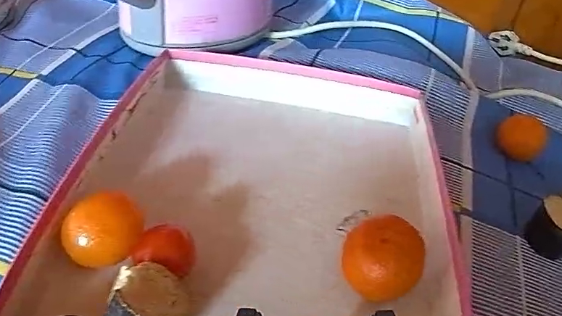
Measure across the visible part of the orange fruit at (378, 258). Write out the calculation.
True size ≈ 3.8 cm
Opposite edges: (341, 258), (424, 258)
Apparent size = 424 - 341 = 83 px
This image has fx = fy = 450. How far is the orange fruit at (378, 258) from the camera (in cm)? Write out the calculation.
Distance = focal length · true size / apparent size = 450 · 3.8 / 83 = 20.6 cm
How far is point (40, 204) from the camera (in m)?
0.210
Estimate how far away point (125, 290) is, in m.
0.152
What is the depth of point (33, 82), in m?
0.304
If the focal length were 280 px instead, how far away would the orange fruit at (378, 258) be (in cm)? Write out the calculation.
Distance = focal length · true size / apparent size = 280 · 3.8 / 83 = 12.8 cm
